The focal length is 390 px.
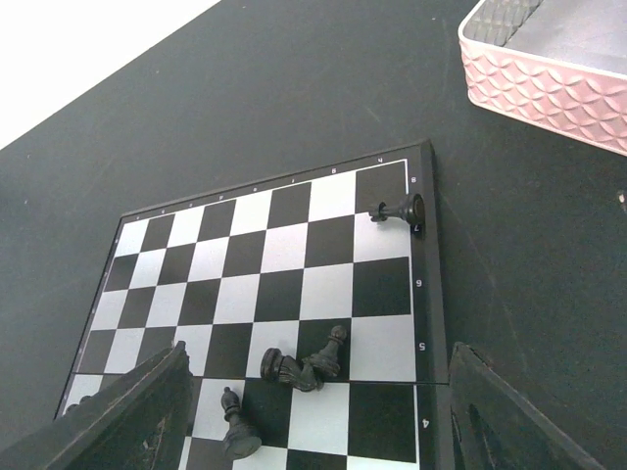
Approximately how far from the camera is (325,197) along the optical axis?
247 mm

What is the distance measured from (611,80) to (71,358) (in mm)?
404

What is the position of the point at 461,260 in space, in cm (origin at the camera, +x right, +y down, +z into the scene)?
(8.1, 1.3, 20.4)

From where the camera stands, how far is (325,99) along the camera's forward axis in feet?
1.032

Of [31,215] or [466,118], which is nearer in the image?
[466,118]

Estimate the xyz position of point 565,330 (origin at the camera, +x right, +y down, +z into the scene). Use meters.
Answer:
(0.114, 0.042, 0.169)

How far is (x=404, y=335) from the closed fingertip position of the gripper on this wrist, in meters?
0.102

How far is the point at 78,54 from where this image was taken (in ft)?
1.899

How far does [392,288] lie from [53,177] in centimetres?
50.4

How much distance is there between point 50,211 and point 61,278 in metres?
0.130

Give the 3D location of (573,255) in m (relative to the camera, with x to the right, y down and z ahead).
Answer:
(0.126, 0.009, 0.181)

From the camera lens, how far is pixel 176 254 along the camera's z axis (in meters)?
0.291

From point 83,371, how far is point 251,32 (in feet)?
1.225

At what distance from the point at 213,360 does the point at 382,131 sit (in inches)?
7.47

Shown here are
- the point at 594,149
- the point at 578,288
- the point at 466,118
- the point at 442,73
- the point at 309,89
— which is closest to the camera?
the point at 578,288

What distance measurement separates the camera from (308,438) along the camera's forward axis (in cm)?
18.5

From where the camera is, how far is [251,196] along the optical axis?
0.280 meters

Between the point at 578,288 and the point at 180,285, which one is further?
the point at 180,285

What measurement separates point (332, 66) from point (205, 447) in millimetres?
300

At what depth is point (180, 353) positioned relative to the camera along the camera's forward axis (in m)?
0.088

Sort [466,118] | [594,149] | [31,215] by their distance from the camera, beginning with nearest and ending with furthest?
[594,149]
[466,118]
[31,215]

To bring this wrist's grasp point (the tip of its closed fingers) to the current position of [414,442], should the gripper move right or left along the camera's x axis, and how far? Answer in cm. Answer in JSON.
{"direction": "right", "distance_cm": 4.3}

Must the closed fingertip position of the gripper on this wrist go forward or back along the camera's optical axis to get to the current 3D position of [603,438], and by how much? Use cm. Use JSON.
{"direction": "back", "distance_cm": 4.2}

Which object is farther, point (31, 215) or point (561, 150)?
point (31, 215)

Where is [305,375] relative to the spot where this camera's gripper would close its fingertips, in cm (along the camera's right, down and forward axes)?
(-0.5, 3.7, 9.7)

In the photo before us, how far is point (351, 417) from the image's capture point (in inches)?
7.10

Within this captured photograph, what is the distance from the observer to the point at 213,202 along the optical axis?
298 millimetres
